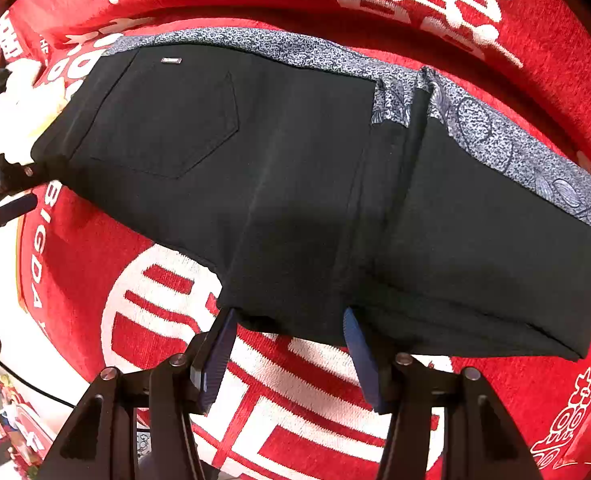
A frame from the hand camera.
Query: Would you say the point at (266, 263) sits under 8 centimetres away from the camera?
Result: No.
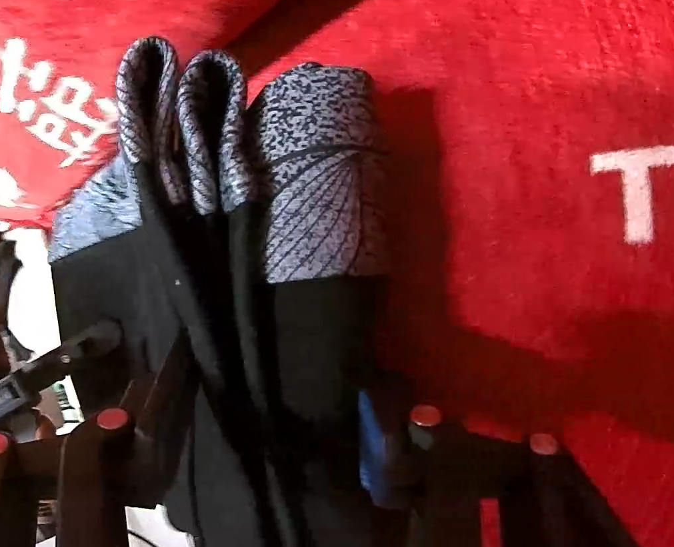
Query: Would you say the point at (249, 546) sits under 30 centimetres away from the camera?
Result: Yes.
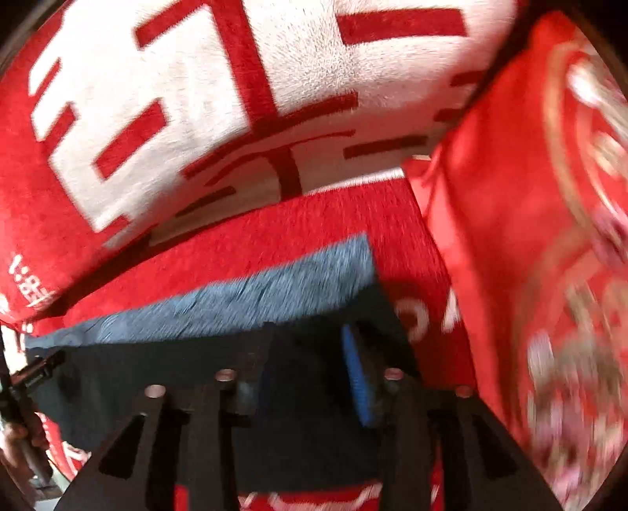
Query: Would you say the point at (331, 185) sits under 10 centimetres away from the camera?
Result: No.
